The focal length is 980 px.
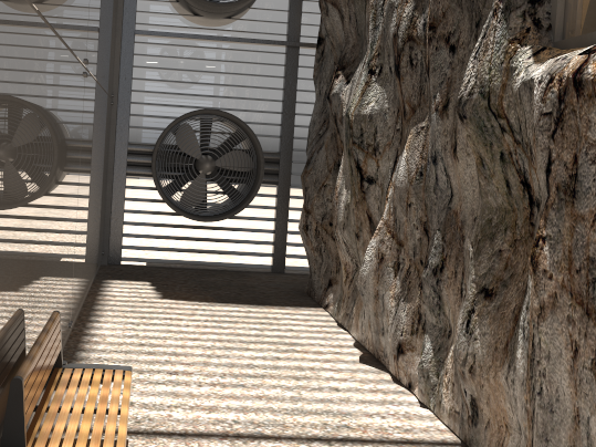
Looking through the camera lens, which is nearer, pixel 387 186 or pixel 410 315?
pixel 410 315

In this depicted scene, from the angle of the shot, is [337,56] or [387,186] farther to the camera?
[337,56]

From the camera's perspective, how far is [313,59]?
15399 mm

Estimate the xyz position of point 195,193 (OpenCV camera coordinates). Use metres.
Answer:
(-1.51, -0.45, 14.34)

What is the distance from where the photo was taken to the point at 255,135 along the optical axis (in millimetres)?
13884

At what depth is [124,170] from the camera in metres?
15.0

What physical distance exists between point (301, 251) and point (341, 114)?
14.8 ft

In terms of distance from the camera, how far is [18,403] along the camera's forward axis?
4.34 m

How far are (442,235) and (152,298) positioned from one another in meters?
5.37

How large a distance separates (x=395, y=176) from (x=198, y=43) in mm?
7191

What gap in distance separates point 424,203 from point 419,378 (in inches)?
56.3

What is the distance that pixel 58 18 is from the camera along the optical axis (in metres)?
6.12

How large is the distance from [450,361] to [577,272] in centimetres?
244

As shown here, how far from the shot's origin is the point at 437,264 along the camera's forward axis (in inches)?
299

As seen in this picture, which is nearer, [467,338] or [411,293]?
[467,338]

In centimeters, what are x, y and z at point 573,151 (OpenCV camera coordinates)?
(138, -37, 498)

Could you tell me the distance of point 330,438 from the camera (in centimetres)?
659

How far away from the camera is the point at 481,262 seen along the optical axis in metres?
6.52

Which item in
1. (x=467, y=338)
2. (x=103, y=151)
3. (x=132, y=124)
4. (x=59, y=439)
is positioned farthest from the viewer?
(x=132, y=124)

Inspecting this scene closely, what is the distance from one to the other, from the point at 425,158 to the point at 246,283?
624 centimetres

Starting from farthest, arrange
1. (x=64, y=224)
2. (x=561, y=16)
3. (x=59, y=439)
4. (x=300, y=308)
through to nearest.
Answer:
1. (x=300, y=308)
2. (x=64, y=224)
3. (x=561, y=16)
4. (x=59, y=439)

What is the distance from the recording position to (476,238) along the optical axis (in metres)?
6.69

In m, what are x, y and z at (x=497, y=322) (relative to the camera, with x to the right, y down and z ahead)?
(1.24, 0.61, 6.22)
